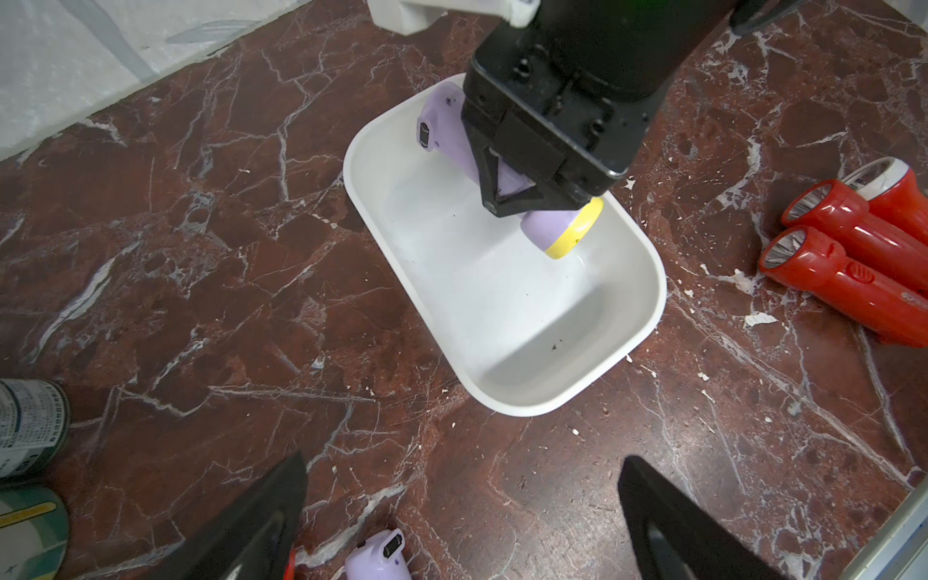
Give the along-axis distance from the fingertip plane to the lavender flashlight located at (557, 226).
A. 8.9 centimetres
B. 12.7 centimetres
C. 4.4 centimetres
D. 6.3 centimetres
B. 12.7 centimetres
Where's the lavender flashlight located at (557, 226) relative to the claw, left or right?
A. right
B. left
A. right
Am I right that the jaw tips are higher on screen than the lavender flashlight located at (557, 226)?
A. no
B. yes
A. no
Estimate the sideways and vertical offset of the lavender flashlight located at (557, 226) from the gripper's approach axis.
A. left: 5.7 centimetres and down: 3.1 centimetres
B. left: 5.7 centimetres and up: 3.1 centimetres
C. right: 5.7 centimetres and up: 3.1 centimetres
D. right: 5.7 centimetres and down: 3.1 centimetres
C. right: 5.7 centimetres and up: 3.1 centimetres
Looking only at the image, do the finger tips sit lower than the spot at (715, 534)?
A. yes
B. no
B. no
